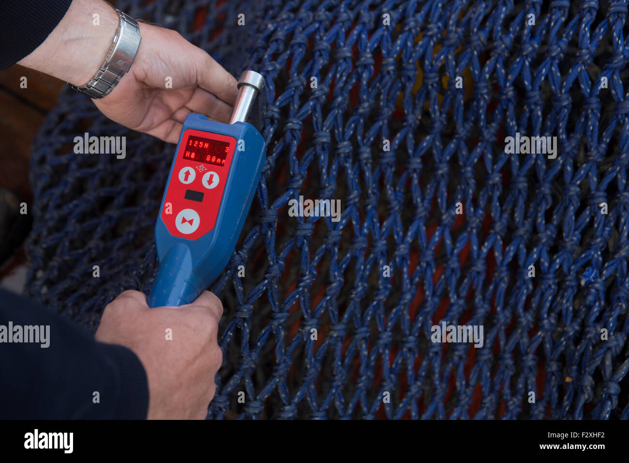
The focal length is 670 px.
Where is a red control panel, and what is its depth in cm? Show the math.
Pixel: (197, 182)
Endpoints: (182, 237), (212, 133)
Size in the image = sqrt((212 - 182)^2 + (237 - 133)^2) = 108 px
Physical size ≈ 7.9 cm
Distance from the camera = focal length * physical size / size in the image = 670 * 7.9 / 108 = 49.0 cm
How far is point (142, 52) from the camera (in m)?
0.548
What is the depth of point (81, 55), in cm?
54.3
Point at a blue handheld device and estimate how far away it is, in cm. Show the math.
Pixel: (207, 199)
Endpoints: (170, 305), (251, 70)
Size in the image = sqrt((251 - 170)^2 + (305 - 70)^2) = 249 px
Physical size ≈ 18.2 cm
Distance from the camera = focal length * physical size / size in the image = 670 * 18.2 / 249 = 49.0 cm
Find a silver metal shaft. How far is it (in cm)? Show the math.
Pixel: (247, 95)
Endpoints: (236, 121), (255, 71)
Size in the image = sqrt((255 - 236)^2 + (121 - 71)^2) = 53 px
Physical size ≈ 4.1 cm
Distance from the camera = focal length * physical size / size in the image = 670 * 4.1 / 53 = 51.8 cm
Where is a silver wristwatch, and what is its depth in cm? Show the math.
Pixel: (115, 58)
Endpoints: (93, 98), (135, 21)
Size in the image = sqrt((135 - 93)^2 + (98 - 21)^2) = 88 px
Physical size ≈ 7.2 cm
Distance from the camera = focal length * physical size / size in the image = 670 * 7.2 / 88 = 54.8 cm
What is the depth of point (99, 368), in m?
0.398
